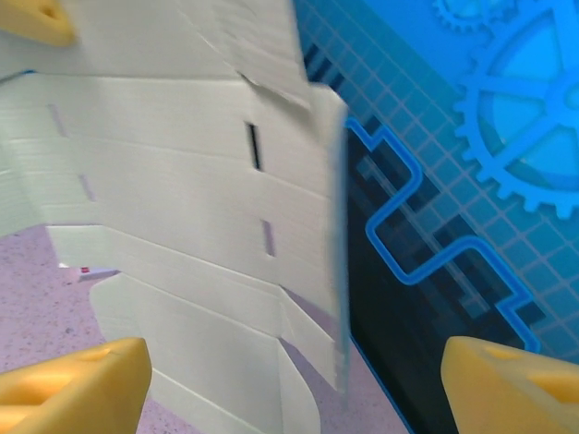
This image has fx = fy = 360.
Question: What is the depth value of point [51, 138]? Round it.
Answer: I'd estimate 0.21 m.

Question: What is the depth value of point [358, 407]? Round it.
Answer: I'd estimate 0.58 m.

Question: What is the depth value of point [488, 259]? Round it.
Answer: I'd estimate 0.51 m.

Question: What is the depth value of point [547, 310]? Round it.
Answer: I'd estimate 0.47 m.

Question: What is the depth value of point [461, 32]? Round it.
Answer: I'd estimate 0.51 m.

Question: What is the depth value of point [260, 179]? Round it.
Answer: I'd estimate 0.15 m.

